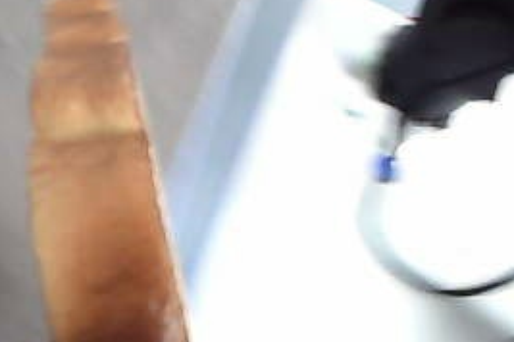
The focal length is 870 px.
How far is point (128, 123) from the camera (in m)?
0.115
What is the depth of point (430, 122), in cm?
53.0
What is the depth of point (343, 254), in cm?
50.8
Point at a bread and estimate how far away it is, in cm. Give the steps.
Location: (110, 283)
Opposite edges: (32, 229), (161, 204)
Size in pixels = sqrt((161 - 32)^2 + (229 - 204)^2) = 131 px
Physical size: about 1.6 cm
Distance = focal length * physical size / size in pixels = 870 * 1.6 / 131 = 10.6 cm
